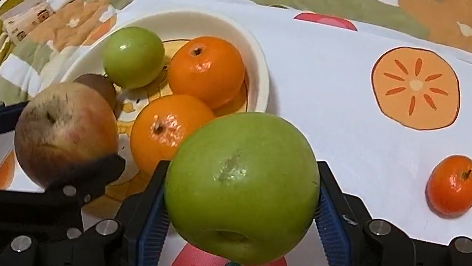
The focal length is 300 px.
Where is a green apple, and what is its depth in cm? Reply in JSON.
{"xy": [243, 177], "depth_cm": 8.5}
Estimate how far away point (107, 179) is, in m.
0.15
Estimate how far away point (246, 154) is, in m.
0.09
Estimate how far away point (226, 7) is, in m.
0.33
